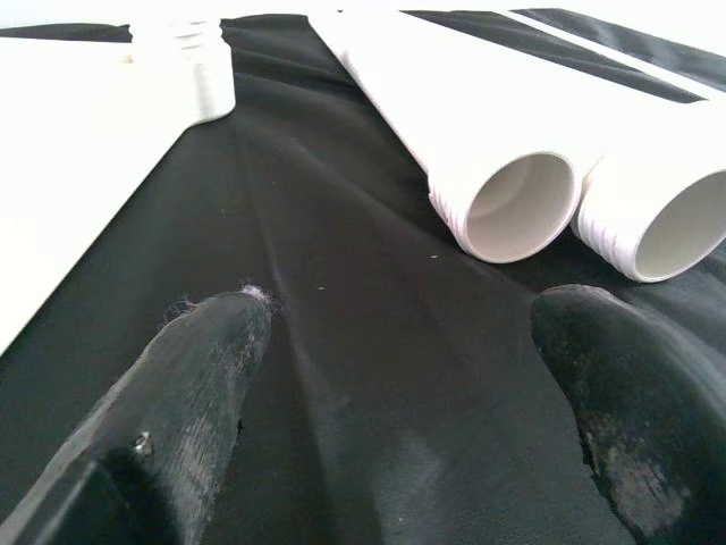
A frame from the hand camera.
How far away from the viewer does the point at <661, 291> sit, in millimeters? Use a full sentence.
Relative to the camera, the point at <661, 291> sits at a depth of 194 millimeters.
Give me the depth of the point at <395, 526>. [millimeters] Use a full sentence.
The point at <395, 526> is at a depth of 126 millimeters.
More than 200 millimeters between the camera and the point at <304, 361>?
No
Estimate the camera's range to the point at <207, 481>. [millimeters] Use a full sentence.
The camera sees the point at <207, 481> at a depth of 67 millimeters.
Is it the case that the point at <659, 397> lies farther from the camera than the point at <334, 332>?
No
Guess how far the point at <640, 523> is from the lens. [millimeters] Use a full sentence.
The z-distance from the camera to the point at <640, 523> is 67 millimeters.
